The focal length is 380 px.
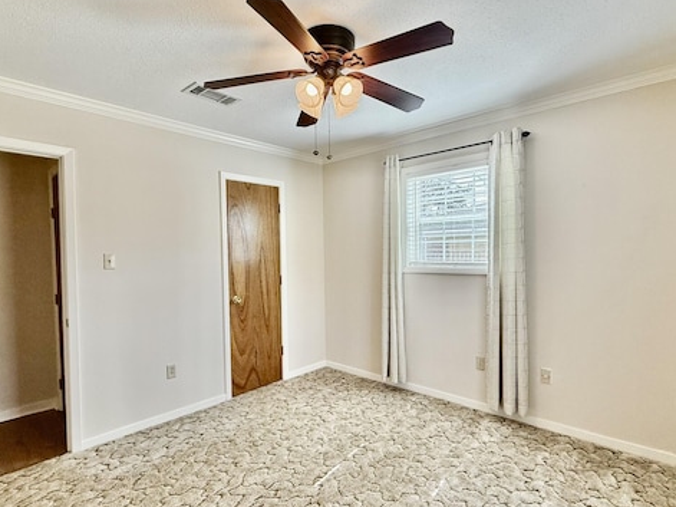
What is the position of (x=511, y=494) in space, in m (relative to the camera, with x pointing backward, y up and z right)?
(-2.19, -1.39, 1.00)

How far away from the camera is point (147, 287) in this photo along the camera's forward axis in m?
3.15

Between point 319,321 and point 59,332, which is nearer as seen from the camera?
point 59,332

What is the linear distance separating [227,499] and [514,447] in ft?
6.47

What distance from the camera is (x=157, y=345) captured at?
10.5 ft

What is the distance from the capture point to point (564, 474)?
2.37 metres

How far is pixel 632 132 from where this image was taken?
8.55ft

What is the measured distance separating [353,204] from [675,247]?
2.75 metres

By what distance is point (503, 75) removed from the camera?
8.36ft

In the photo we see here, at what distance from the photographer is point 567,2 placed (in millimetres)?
1794

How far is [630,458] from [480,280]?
156 centimetres

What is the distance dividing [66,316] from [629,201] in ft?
13.2

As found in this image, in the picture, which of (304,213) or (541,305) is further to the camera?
(304,213)

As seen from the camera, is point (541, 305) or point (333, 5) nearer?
point (333, 5)

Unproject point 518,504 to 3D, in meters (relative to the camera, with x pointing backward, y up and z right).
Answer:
(-2.10, -1.39, 1.00)

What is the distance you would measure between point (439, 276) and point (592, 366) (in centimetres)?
135

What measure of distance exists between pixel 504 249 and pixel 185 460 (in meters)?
2.82

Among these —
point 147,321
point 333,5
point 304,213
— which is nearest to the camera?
point 333,5

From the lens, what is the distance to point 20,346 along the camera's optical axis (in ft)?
11.4

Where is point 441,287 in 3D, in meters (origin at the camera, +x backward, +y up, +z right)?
(-3.59, -0.33, 0.97)

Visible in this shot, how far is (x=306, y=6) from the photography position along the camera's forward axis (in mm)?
1789

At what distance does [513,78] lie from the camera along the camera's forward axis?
8.51 ft

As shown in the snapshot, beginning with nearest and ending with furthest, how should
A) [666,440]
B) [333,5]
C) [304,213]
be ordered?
[333,5] < [666,440] < [304,213]
